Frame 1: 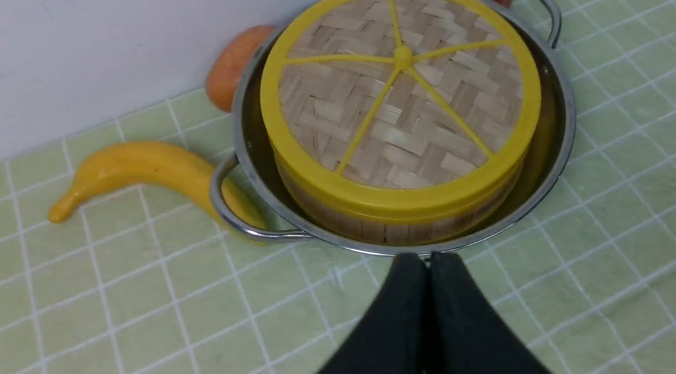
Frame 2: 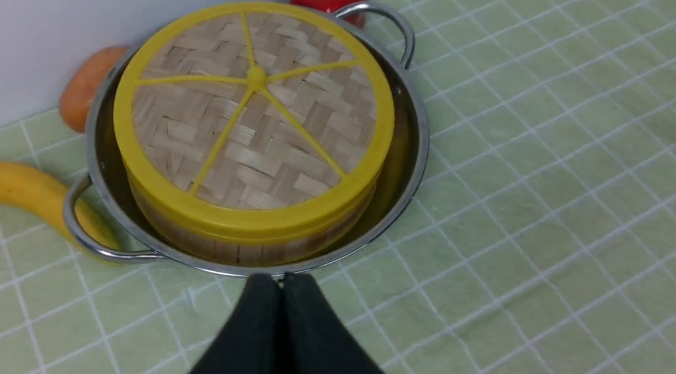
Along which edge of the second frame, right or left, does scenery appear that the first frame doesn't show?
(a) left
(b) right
b
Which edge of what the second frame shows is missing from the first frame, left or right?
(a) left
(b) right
b
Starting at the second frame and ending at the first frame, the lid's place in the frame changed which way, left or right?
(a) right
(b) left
a
